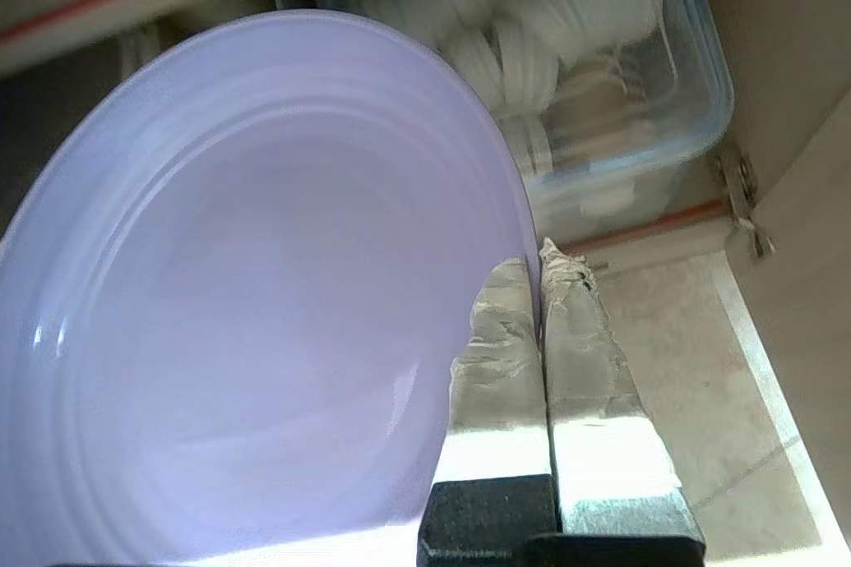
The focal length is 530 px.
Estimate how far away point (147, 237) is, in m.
0.191
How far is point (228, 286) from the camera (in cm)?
18.3
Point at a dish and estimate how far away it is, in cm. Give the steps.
Position in the image: (235, 304)
Edge pixels: (191, 39), (277, 543)
Span in the image = √((277 − 191)² + (543 − 39)²) = 511 px
Physical span ≈ 16.2 cm
Distance = focal length × physical span ÷ span in the image = 530 × 16.2 ÷ 511 = 16.8 cm
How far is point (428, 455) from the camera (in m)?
0.149
